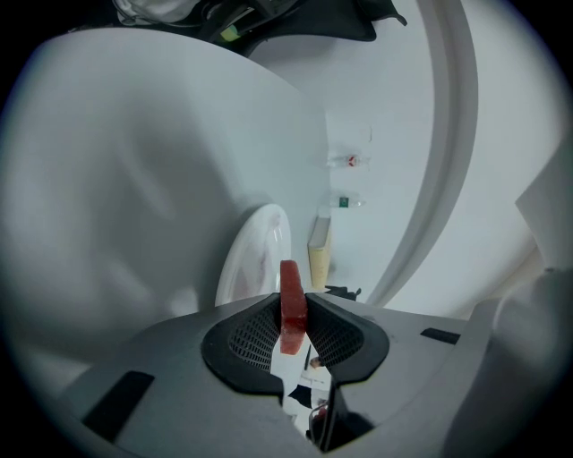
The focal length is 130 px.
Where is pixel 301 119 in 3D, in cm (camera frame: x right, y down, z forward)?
(2.5, -22.7, 23.6)

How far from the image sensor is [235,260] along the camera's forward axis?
0.09 metres

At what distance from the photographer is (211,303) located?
0.269 ft

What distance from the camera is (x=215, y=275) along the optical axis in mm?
86

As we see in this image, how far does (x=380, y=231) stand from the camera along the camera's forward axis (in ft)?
2.88

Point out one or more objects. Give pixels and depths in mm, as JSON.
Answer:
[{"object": "meat", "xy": [293, 304], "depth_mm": 89}, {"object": "plate", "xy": [254, 254], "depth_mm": 124}]

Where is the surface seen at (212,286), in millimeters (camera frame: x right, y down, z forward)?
(-54, 41, 83)

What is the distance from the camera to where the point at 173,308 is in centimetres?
5.5

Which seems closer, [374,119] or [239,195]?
[239,195]

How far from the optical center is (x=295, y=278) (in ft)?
0.35

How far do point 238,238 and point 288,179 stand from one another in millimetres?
141

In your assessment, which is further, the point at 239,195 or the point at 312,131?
the point at 312,131

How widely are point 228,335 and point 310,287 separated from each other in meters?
0.41

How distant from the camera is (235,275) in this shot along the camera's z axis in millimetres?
91

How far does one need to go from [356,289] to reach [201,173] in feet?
6.11

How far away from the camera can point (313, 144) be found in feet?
1.15

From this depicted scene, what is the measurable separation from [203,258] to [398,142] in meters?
0.87

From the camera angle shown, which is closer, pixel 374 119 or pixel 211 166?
pixel 211 166
